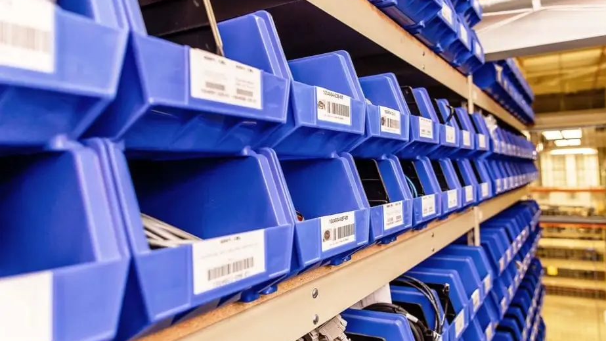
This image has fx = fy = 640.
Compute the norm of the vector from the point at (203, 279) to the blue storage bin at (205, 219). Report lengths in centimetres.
11.1 centimetres
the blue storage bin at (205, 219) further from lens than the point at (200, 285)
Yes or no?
yes
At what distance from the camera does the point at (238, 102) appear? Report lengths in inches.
24.4 inches
